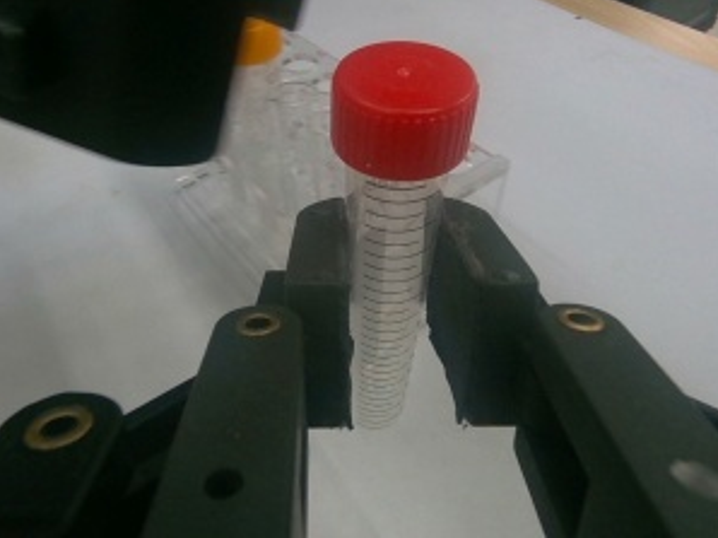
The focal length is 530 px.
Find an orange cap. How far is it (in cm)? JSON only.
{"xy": [261, 44], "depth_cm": 15.9}
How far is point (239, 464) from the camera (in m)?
0.050
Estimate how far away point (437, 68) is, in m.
0.068
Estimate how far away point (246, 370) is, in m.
0.062
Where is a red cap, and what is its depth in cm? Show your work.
Location: (405, 88)
Opposite edges: (333, 110), (473, 110)
Span in pixels = 473 − 333 = 140 px
Physical span ≈ 1.8 cm
Distance from the camera = focal length × physical span / span in pixels = 530 × 1.8 / 140 = 6.8 cm
